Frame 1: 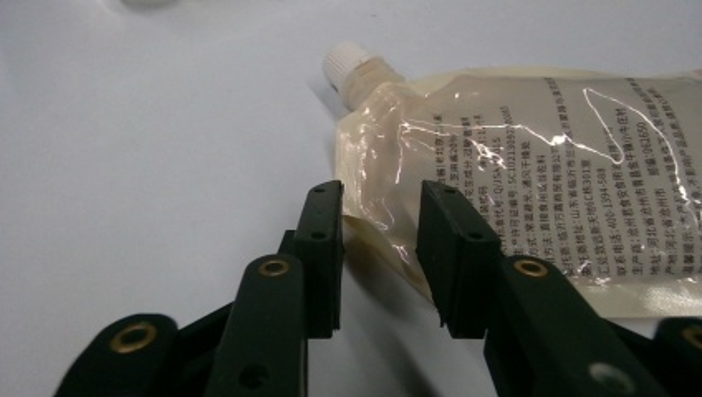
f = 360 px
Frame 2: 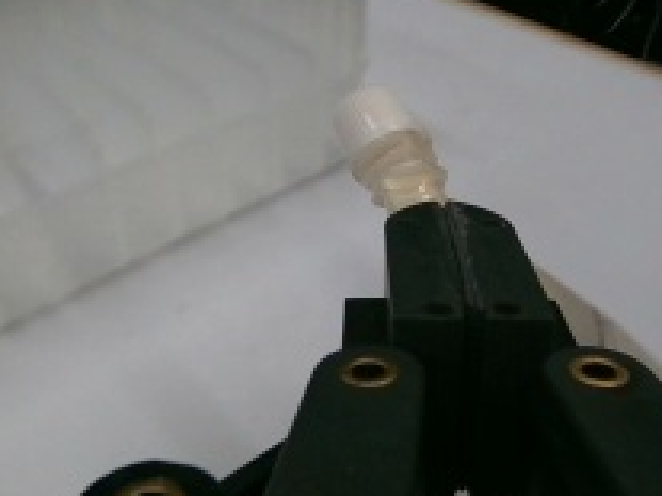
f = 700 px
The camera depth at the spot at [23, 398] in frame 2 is 24.3 centimeters.
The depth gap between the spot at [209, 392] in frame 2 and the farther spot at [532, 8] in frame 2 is 126.2 centimeters.
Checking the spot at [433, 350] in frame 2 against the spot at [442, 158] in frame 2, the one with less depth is the spot at [433, 350] in frame 2.
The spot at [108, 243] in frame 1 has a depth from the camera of 11.7 centimeters.
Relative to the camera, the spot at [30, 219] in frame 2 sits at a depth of 24.0 centimeters.
